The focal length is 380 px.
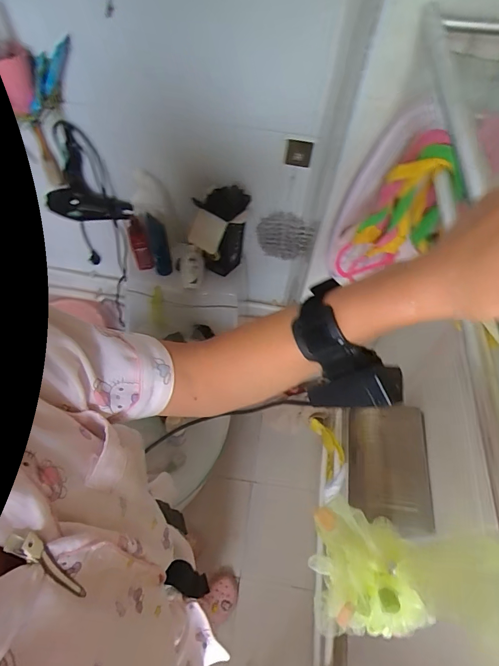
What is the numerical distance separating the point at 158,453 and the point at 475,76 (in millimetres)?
966

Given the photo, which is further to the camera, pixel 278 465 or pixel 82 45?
pixel 278 465

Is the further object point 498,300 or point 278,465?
point 278,465

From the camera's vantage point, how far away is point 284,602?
4.079 feet

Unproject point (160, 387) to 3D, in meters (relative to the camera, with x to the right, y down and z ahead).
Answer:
(-0.073, 0.045, 0.317)

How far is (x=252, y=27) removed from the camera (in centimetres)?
67.4

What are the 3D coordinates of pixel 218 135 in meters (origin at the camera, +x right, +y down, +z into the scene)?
(-0.071, -0.461, 0.892)

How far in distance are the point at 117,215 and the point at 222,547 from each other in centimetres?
116.8

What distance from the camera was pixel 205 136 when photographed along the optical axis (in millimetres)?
905

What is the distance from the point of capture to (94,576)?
10.42 inches

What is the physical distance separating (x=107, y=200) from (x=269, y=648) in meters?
1.412

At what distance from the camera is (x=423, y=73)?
49.5cm

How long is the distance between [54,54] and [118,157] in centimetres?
25.3

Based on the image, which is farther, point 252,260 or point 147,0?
point 252,260

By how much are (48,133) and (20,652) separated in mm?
1056

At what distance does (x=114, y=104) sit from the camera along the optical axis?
2.870ft

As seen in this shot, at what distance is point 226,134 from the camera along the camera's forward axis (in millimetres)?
885

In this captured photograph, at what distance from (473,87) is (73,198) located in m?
0.926

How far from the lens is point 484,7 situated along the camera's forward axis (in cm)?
50.6

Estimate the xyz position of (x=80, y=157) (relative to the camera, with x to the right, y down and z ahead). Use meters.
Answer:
(-0.419, -0.434, 0.947)

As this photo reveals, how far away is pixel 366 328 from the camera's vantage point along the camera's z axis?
263mm

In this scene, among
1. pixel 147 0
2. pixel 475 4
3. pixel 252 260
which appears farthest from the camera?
pixel 252 260

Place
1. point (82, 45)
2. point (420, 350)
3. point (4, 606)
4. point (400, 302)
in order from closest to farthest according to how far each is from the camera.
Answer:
point (4, 606), point (400, 302), point (82, 45), point (420, 350)
